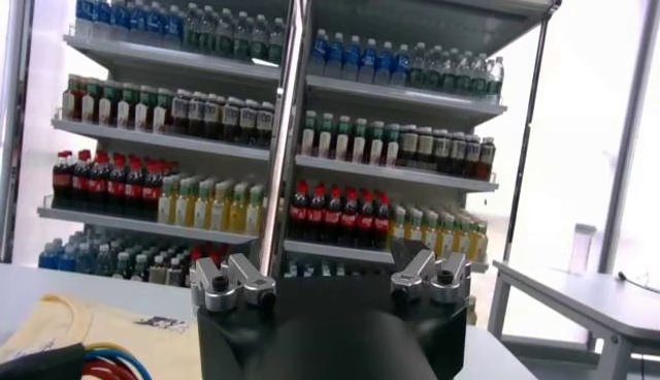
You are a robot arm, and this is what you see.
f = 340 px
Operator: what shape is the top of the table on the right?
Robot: flat and rectangular
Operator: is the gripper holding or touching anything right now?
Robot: no, it doesn't look like it's holding anything.
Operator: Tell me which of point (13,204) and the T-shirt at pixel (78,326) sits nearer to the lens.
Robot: Looks like the T-shirt at pixel (78,326).
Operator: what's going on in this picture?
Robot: a black gripper is in front of a white table with some pale yellow fabric on it, and behind it are shelves stocked with rows of bottled drinks.
